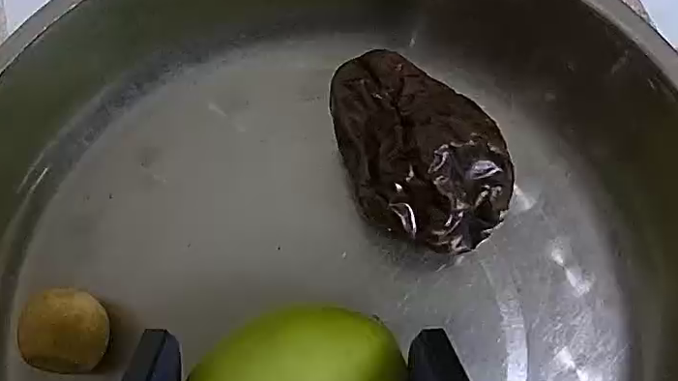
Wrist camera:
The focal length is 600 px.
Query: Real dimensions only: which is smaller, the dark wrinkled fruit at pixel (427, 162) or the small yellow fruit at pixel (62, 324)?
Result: the small yellow fruit
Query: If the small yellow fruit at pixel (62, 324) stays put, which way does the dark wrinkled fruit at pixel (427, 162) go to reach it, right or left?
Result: left
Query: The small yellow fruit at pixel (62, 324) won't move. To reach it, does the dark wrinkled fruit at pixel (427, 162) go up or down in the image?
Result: down
